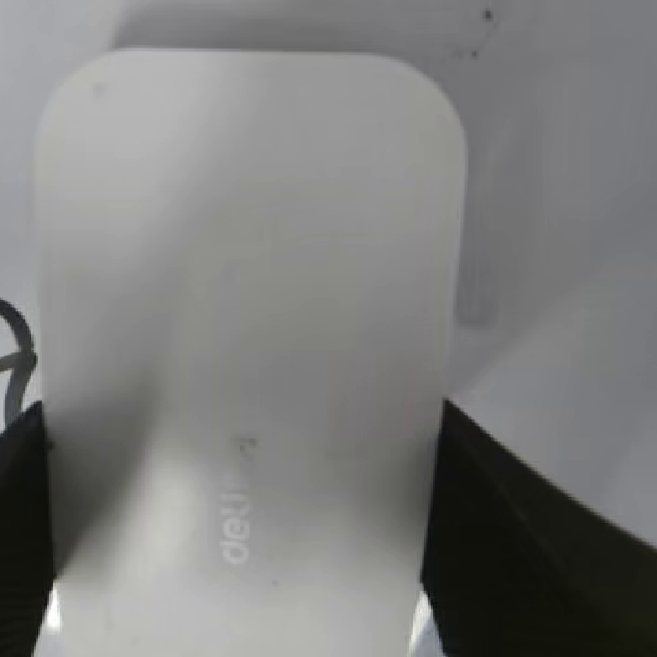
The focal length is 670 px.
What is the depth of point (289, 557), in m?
0.11
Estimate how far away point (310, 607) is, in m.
0.11
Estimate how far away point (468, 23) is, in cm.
12.4
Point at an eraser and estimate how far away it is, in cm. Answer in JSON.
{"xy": [247, 344], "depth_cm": 9.9}
